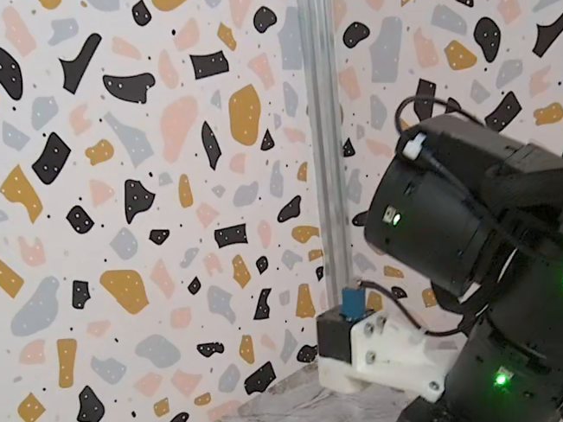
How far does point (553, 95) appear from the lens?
2.152 feet

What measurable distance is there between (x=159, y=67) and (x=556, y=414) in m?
0.53

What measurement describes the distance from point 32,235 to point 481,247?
0.45 m

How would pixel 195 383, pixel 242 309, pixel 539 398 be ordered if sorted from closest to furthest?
1. pixel 539 398
2. pixel 195 383
3. pixel 242 309

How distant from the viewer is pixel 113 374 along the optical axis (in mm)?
633

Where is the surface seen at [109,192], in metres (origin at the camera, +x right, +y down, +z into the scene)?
(-0.181, -0.011, 0.634)

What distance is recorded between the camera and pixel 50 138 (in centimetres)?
59.2

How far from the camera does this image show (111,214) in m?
0.64

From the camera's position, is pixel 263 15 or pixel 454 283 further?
pixel 263 15

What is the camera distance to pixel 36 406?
0.57 m

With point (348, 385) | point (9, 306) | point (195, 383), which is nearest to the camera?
point (348, 385)

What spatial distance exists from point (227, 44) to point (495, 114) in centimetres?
31.8

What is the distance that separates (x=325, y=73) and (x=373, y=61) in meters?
0.07

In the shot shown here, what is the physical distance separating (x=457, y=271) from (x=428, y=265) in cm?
1.5

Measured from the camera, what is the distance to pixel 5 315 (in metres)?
0.56

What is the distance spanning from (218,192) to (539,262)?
50.9 centimetres

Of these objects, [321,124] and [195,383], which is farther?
[321,124]

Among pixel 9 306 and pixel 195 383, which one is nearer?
pixel 9 306

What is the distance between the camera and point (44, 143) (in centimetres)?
58.8

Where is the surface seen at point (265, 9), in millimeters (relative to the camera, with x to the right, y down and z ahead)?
(-19, -215, 779)

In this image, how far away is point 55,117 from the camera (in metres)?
0.60

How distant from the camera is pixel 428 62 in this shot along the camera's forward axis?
0.75 m

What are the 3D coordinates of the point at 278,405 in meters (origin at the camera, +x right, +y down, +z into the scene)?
(-0.003, 0.234, 0.710)
